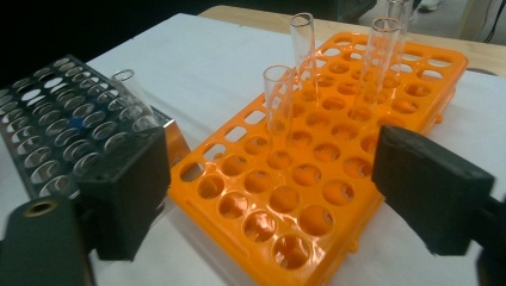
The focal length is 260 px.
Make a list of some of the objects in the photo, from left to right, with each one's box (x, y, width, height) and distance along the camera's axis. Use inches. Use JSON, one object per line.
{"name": "glass test tube", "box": [111, 69, 48, 62], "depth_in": 7.4}
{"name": "orange test tube rack", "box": [168, 33, 300, 252], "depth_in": 5.8}
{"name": "glass test tube", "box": [290, 12, 29, 89], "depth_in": 6.5}

